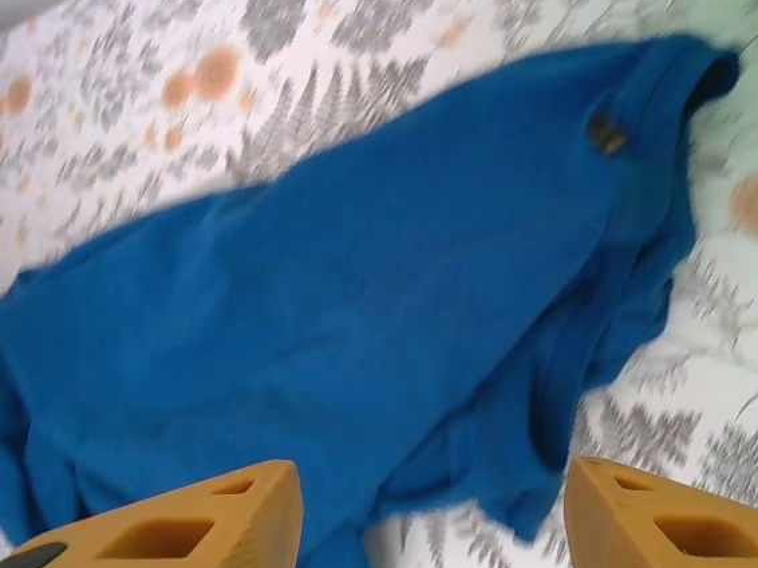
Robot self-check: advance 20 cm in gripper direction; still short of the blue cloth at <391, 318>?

No

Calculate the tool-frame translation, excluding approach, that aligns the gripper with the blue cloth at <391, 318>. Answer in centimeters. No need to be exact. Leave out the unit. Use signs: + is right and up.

(-2, -5)

